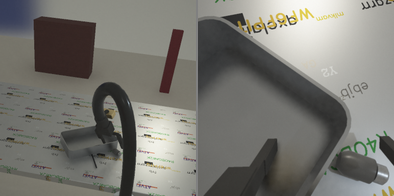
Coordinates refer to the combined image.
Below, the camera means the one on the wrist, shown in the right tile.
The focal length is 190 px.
What depth does the camera see the plug at 361,167 at in meters? 0.149 meters
Please tell me the depth of point 247,89 as seen from the camera. (in meters) 0.187 meters
Check: point 236,110 nearer than 0.08 meters to camera? No
Which one is more in the foreground, point 273,38 or point 252,56? Point 252,56
What depth would a depth sensor at the camera report for point 390,167 in meters? 0.170 meters
